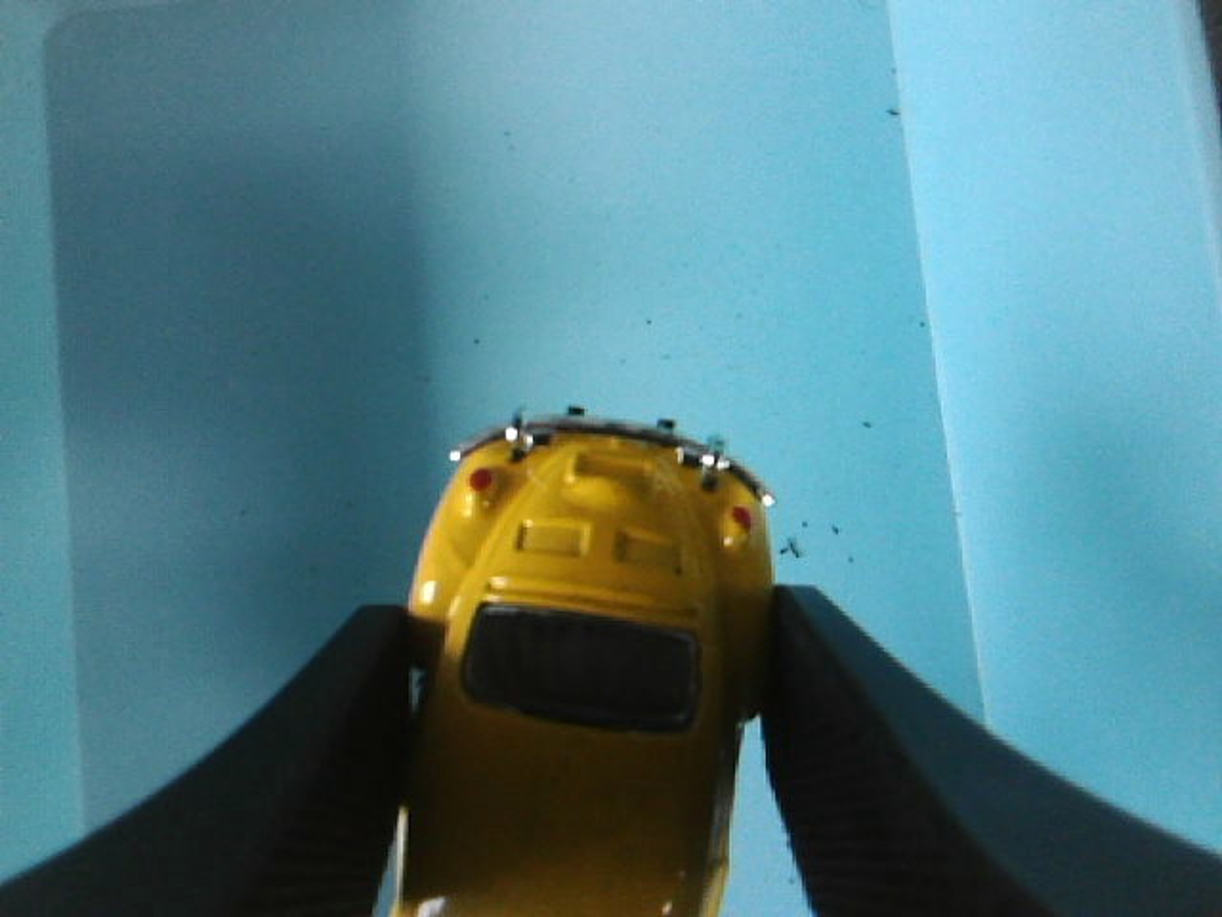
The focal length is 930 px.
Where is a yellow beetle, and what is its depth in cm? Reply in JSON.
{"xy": [592, 587], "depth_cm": 9.8}
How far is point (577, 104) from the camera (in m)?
0.241
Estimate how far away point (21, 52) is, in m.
0.237
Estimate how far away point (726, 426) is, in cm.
23.4
